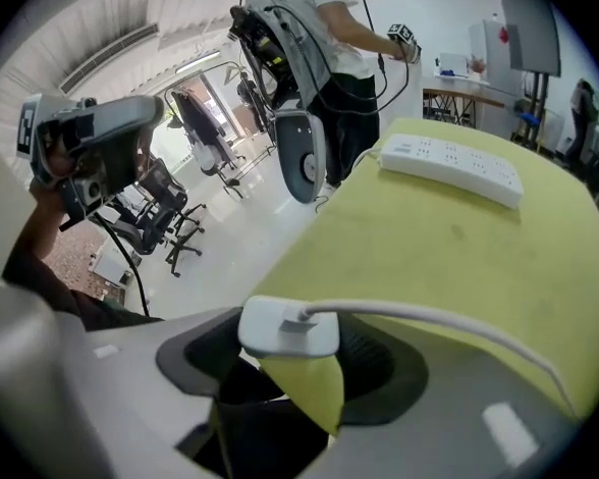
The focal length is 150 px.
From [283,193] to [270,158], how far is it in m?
1.181

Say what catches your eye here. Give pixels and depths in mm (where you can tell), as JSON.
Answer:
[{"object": "white charger", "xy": [286, 328], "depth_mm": 77}, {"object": "white power strip", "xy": [453, 163]}]

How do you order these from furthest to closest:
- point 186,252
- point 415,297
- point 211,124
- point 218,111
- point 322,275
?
point 218,111, point 186,252, point 211,124, point 322,275, point 415,297

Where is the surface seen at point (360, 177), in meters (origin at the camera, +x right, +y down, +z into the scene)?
(0.102, -0.103, 0.240)

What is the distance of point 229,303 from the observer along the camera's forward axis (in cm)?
117.3

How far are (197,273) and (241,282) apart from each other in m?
0.659

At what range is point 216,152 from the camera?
146.8cm

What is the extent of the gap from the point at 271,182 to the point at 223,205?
789 mm

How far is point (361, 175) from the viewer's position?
0.793 feet

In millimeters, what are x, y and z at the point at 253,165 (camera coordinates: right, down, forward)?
(-819, -1318, 2508)

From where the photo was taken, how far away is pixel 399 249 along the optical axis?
6.11 inches

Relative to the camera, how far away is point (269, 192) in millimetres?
1859

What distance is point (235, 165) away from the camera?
2.812 metres

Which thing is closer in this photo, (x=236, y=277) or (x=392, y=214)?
(x=392, y=214)

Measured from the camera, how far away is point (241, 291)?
120.1cm

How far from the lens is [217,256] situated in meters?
1.511

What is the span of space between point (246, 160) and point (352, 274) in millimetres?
3284

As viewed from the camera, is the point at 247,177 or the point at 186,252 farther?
the point at 247,177
